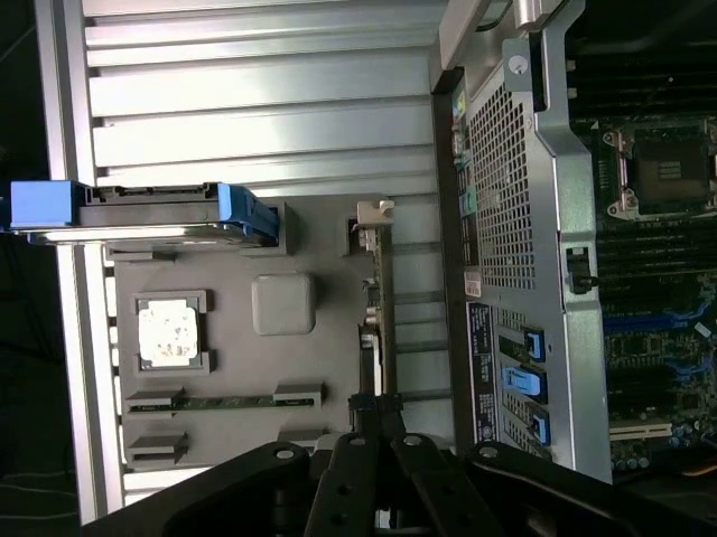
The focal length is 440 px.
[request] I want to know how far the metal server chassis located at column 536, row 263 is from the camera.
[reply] approx. 21 cm
